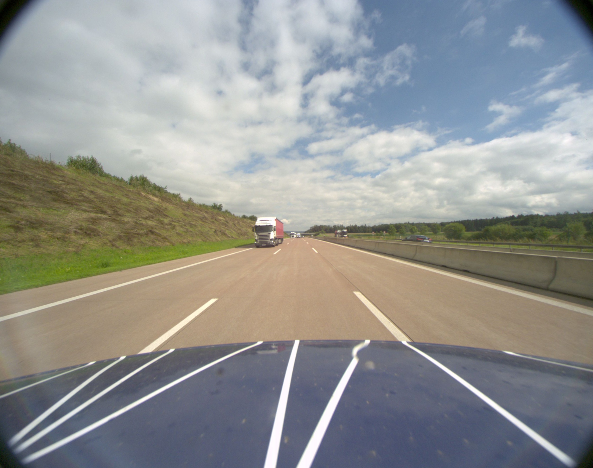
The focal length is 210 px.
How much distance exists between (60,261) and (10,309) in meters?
8.81

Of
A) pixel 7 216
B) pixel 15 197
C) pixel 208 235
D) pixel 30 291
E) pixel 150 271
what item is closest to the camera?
pixel 30 291

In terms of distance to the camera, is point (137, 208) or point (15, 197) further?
point (137, 208)

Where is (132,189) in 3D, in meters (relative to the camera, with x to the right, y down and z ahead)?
(-26.14, -7.40, 32.93)

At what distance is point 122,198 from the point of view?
87.3 feet

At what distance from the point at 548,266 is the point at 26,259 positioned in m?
20.6

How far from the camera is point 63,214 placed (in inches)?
628

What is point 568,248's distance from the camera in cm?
1879

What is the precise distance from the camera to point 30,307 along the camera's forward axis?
5.40 meters

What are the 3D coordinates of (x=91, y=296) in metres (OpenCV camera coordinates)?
(-6.28, 1.82, 6.35)

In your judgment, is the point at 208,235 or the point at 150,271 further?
the point at 208,235

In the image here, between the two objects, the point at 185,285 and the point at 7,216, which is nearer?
the point at 185,285

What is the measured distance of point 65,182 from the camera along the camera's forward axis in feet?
68.7

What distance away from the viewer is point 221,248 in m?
28.7

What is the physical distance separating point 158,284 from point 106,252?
11038 mm

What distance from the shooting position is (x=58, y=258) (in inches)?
466

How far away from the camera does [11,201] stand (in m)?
13.8

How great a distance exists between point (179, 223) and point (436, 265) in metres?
32.3

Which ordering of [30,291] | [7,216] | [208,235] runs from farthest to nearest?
[208,235] → [7,216] → [30,291]

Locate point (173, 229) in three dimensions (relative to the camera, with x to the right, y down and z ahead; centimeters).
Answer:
(-1614, -94, 2706)

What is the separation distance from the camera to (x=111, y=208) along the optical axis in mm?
21809

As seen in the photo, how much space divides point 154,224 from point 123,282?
65.4 feet

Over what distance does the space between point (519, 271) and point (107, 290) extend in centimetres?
1264
